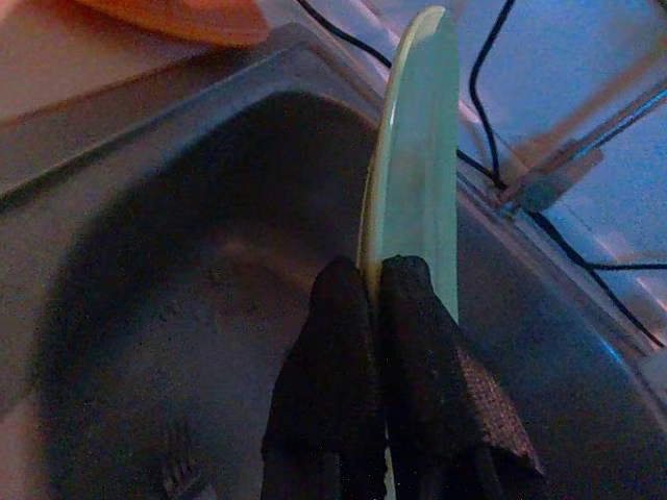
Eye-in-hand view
Give me the depth of the spot at pixel (546, 170). I need it in centimeters. Roughly is fine. 36
Between the spot at pixel (546, 170) and the spot at pixel (574, 348), how far is it, in centimeters? Roughly is fine. 17
Estimate the distance between the camera and the spot at pixel (574, 348). I need it in centimeters. Roughly is fine. 40
Which is at less depth: the spot at pixel (114, 72) or the spot at pixel (245, 22)? spot at pixel (114, 72)
